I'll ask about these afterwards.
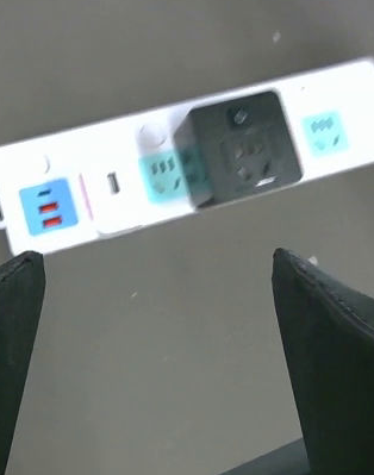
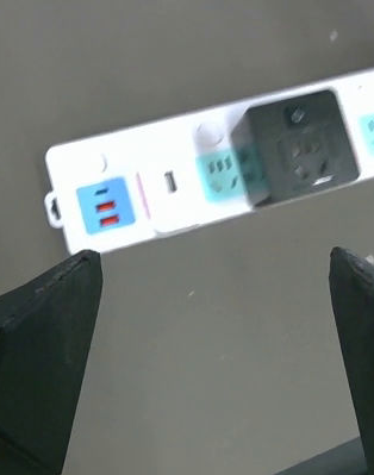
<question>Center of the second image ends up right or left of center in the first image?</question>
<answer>left</answer>
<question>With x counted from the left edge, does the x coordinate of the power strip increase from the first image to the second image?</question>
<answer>yes</answer>
